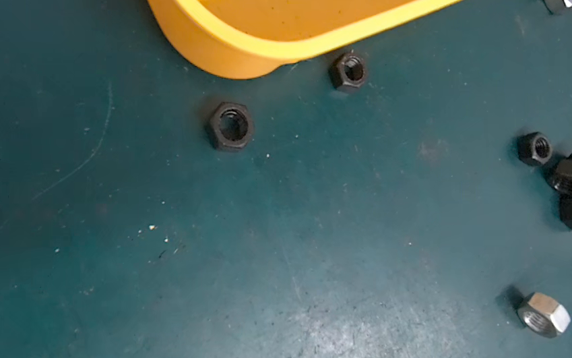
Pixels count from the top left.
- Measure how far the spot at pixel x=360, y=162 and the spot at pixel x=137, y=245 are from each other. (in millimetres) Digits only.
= 125
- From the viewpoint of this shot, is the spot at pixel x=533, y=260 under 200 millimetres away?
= No.
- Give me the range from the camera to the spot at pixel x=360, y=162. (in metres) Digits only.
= 0.252
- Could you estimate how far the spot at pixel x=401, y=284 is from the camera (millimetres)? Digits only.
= 254
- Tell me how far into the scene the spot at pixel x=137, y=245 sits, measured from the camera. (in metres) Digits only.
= 0.201
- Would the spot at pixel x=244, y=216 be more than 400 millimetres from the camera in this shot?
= No.
